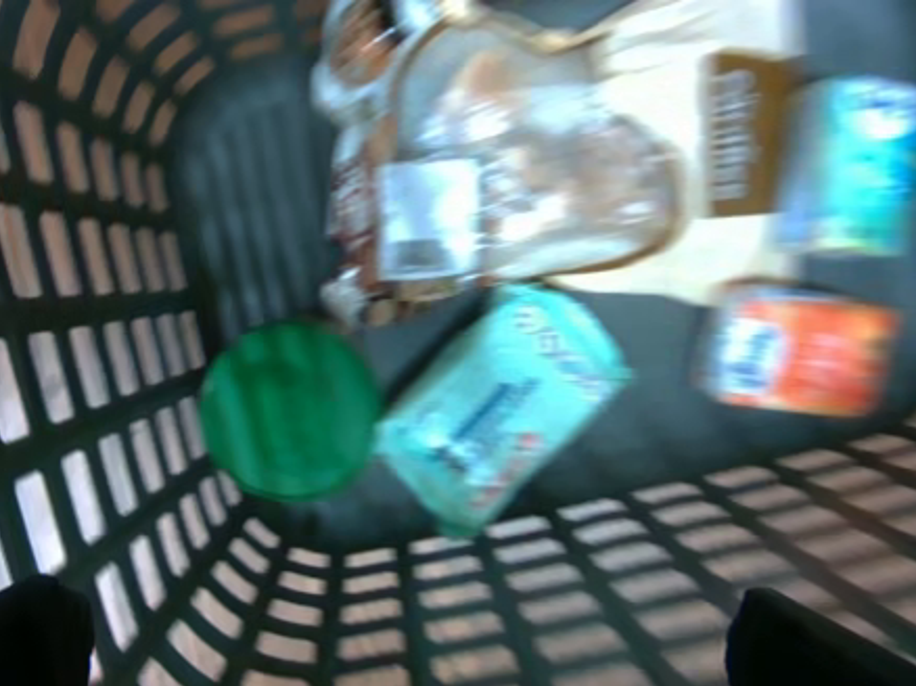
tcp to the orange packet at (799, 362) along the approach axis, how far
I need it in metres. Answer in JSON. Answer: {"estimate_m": 0.21}
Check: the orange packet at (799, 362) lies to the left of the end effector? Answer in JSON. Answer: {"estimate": false}
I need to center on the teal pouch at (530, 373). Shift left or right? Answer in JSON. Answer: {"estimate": "right"}
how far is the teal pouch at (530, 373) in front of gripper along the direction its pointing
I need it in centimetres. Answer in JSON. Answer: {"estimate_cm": 21}
